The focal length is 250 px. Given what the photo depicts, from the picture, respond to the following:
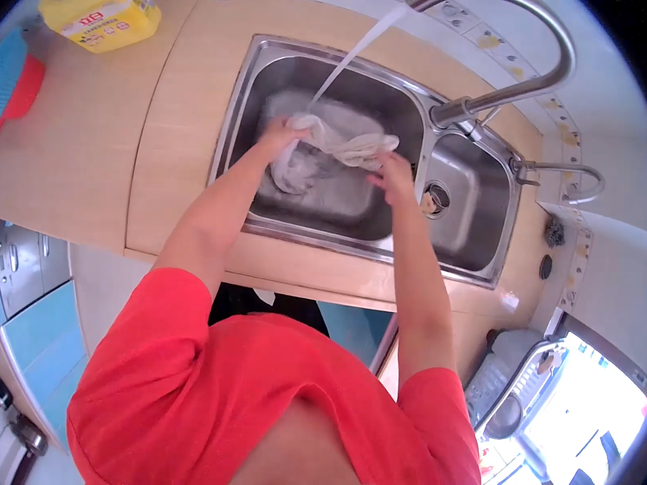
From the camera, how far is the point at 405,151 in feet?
1.866

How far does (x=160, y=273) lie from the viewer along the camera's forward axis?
0.199m

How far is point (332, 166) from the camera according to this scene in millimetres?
577

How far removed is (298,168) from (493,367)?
0.713 meters

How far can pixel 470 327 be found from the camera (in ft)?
1.900

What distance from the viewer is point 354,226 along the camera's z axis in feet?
1.956

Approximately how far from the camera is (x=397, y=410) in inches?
8.26

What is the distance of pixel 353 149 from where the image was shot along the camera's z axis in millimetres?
520

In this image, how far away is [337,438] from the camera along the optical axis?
158 millimetres

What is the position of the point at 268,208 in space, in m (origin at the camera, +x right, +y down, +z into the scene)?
(-0.125, -0.080, 0.560)

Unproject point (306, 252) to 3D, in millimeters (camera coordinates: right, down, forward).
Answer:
(-30, 17, 433)

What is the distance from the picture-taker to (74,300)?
947 millimetres

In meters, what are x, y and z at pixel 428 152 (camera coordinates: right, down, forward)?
(0.218, -0.184, 0.451)
